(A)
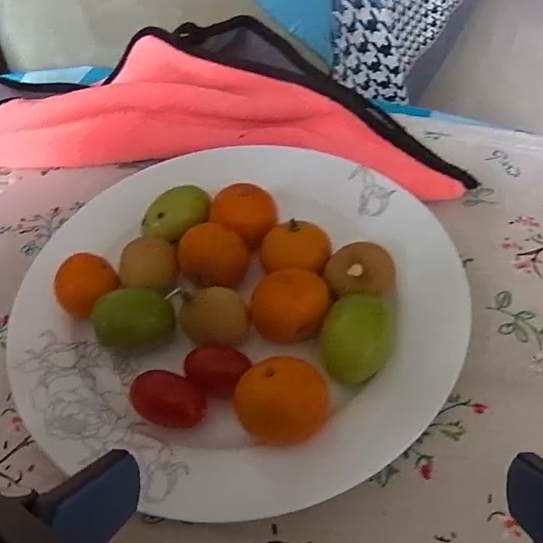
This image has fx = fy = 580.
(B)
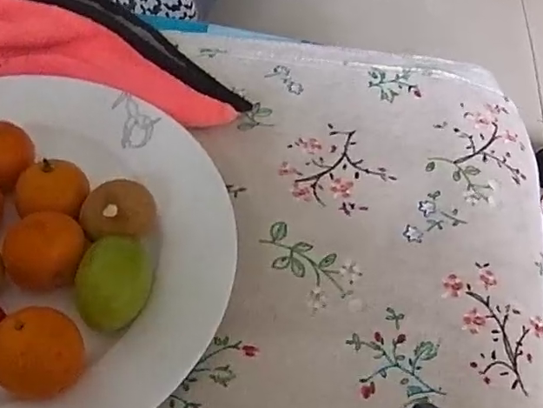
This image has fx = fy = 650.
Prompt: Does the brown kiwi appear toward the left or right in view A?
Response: Right.

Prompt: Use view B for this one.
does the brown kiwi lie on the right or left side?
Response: Left.

